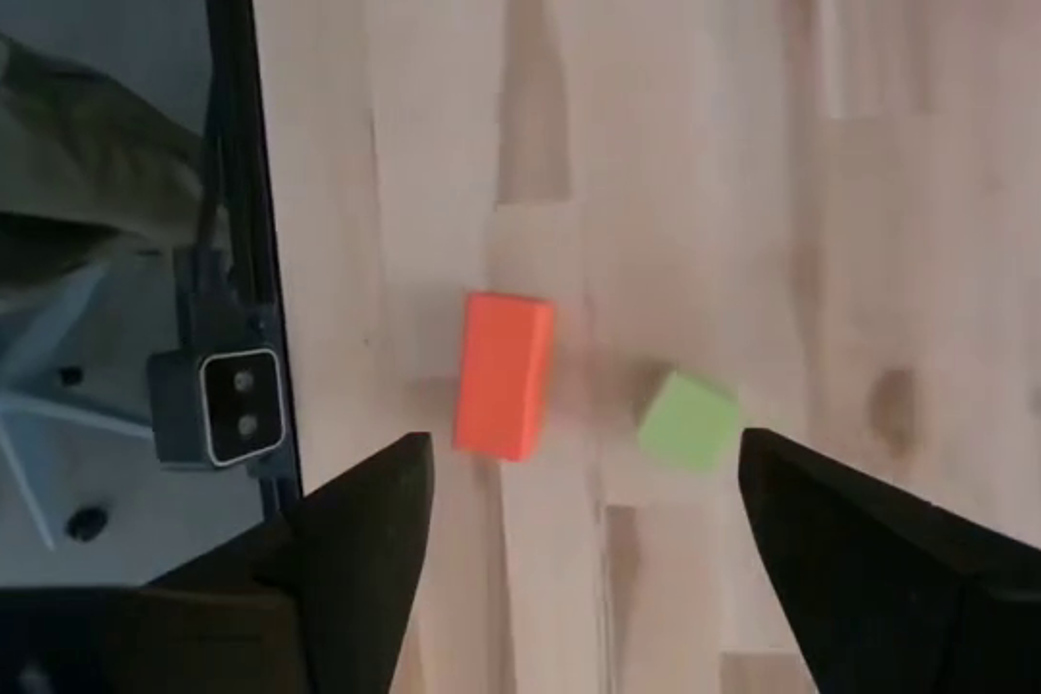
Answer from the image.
Consider two statements: the orange bar @ (507, 334) is to the right of the green block @ (691, 421), and the orange bar @ (507, 334) is to the left of the green block @ (691, 421). Which statement holds, the second claim or the first claim?
The second claim.
Someone behind the camera has a finger on the green block @ (691, 421). Should I tell them to slide it right or left to reach the orange bar @ (507, 334)?
Left.
